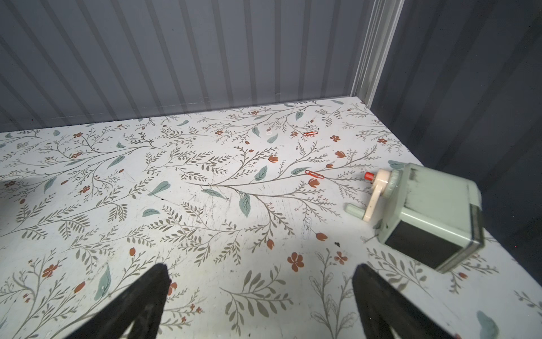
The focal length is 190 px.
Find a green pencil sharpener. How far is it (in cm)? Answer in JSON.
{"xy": [432, 226], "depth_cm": 15.7}
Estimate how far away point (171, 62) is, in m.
0.391
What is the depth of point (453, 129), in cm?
27.1
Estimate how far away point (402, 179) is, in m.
0.194
